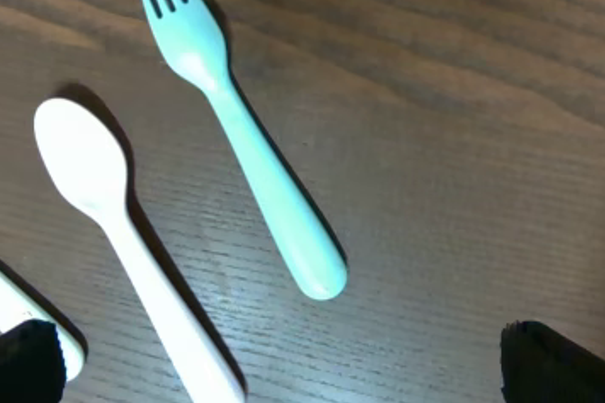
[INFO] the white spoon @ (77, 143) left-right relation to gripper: Left.
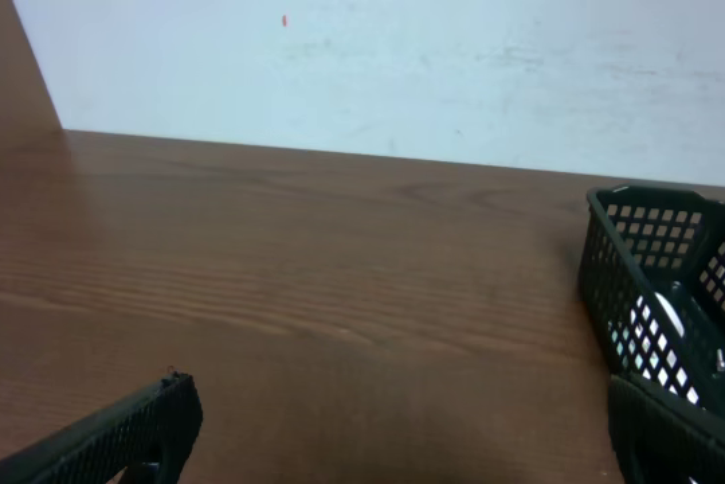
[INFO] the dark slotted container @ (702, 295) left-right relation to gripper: Right.
